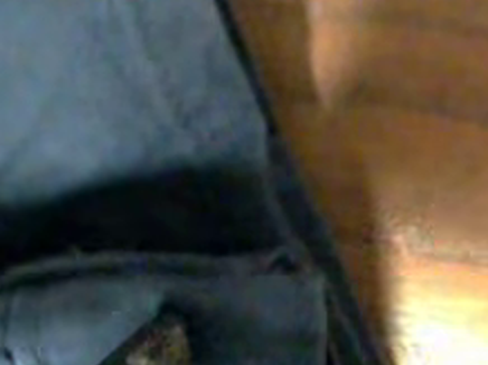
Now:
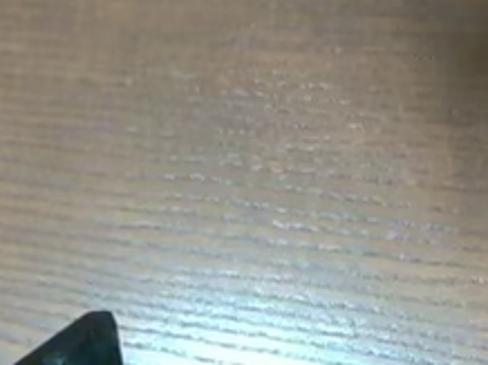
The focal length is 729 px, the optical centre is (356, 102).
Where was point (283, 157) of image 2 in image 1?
out of view
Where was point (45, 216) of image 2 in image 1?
out of view
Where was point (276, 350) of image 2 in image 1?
out of view
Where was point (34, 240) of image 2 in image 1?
out of view
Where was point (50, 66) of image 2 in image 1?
out of view
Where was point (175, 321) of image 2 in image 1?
out of view
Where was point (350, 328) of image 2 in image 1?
out of view
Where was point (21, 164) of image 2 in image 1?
out of view
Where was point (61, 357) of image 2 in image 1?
on the gripper
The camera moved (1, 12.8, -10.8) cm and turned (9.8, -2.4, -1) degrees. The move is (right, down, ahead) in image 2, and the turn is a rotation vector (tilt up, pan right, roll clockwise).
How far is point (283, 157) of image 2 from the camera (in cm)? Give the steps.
Same point in image 1: out of view, so can't triangulate
Estimated depth ≈ 21.9 cm
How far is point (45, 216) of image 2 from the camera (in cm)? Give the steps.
Same point in image 1: out of view, so can't triangulate
Estimated depth ≈ 22.5 cm
